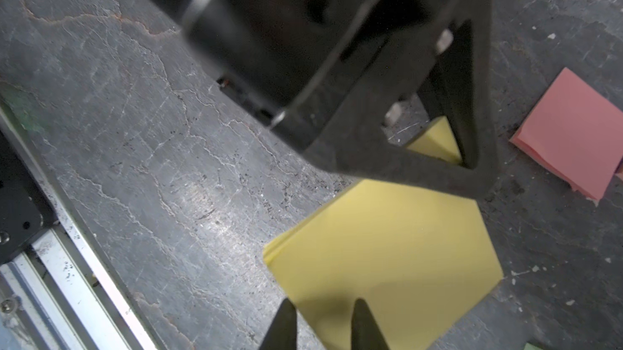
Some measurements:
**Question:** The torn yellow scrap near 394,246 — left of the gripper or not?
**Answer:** No.

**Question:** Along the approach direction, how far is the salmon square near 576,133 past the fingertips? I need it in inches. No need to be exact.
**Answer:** The forward distance from the fingertips along the gripper's pointing direction to the salmon square near 576,133 is 6 in.

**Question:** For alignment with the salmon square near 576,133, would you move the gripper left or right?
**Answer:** From the hand's current position, the salmon square near 576,133 is to the right.

